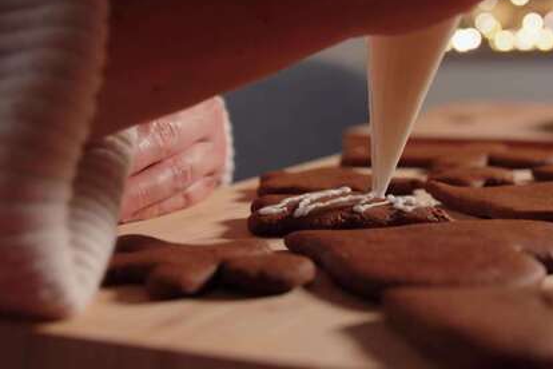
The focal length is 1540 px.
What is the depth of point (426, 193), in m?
0.577
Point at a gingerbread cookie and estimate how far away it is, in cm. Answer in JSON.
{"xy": [444, 254], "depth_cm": 43.4}
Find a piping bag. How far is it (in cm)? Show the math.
Location: (400, 91)
Endpoints: (373, 193), (420, 30)
Span in pixels = sqrt((420 - 373)^2 + (193 - 30)^2) = 170 px
True span: about 5.2 cm
Depth = focal length * true span / span in pixels = 1540 * 5.2 / 170 = 47.1 cm
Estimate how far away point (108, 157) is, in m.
0.449
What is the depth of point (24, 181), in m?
0.406
